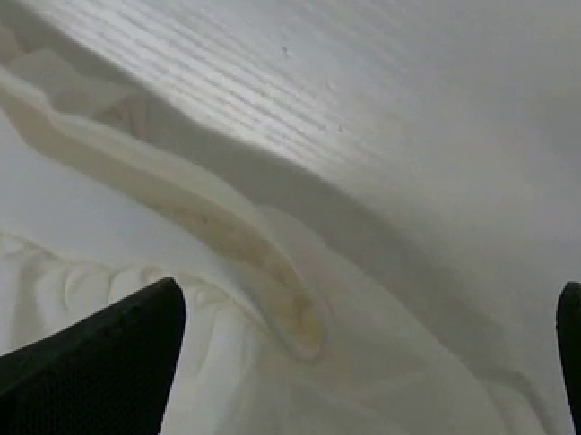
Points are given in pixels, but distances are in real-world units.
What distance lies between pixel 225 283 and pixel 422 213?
65 mm

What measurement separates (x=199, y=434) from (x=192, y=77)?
0.10 meters

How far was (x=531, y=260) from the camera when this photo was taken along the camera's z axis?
208mm

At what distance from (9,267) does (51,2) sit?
0.09 m

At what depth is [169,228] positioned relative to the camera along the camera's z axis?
18.6 cm

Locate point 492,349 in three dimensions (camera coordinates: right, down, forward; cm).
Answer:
(6.3, 4.1, 21.3)

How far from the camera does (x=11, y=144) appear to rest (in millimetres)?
186

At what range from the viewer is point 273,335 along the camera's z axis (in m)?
0.19

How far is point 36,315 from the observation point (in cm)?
19.8

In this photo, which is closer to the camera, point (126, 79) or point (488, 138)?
point (488, 138)

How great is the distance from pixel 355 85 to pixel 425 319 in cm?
7.5

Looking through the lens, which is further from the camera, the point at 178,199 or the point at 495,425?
the point at 495,425

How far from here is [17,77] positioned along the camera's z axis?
0.18 m

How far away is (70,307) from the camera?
19.6cm

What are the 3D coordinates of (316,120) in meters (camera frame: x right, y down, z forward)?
(0.008, -0.030, 0.217)

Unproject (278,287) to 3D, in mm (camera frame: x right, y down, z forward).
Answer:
(-3, 19, 191)

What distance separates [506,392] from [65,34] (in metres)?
0.18

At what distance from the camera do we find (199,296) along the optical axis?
0.627ft

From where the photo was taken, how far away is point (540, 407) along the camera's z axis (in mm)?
212

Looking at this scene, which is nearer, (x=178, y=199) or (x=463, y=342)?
(x=178, y=199)

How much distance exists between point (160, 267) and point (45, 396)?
0.303ft
